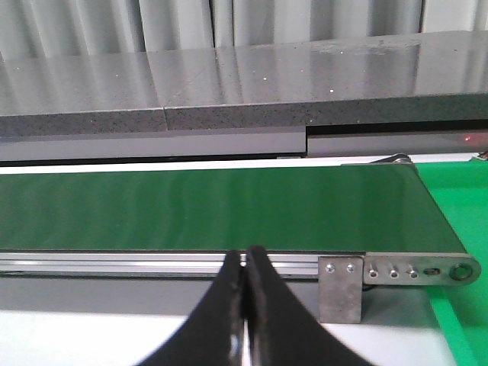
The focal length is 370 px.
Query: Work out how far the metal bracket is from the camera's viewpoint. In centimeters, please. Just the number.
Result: 29.2
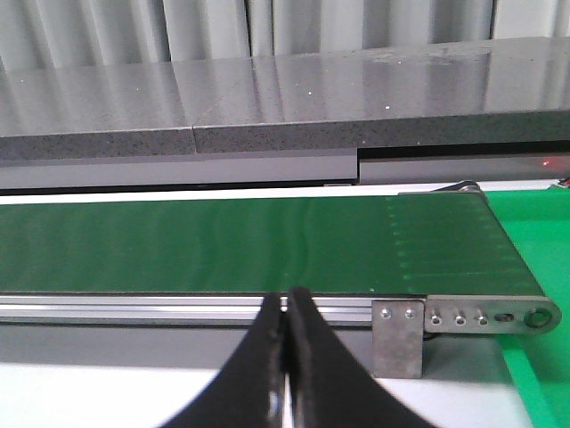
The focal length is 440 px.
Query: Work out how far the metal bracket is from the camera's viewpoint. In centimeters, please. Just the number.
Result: 29.4
